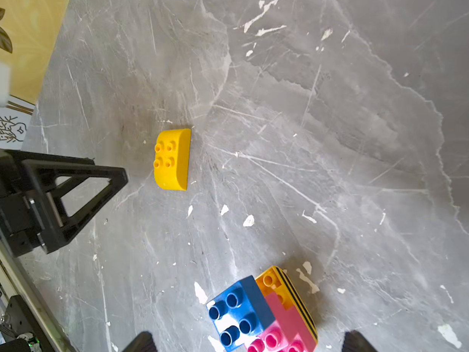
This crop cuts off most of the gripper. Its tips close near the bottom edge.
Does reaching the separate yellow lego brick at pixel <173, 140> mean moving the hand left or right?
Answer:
Left.
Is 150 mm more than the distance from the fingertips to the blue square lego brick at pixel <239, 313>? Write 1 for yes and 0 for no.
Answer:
1
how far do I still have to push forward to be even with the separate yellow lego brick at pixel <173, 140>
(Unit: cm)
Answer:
Approx. 20.3 cm.
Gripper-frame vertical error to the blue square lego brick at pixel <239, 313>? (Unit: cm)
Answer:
4.3 cm down.
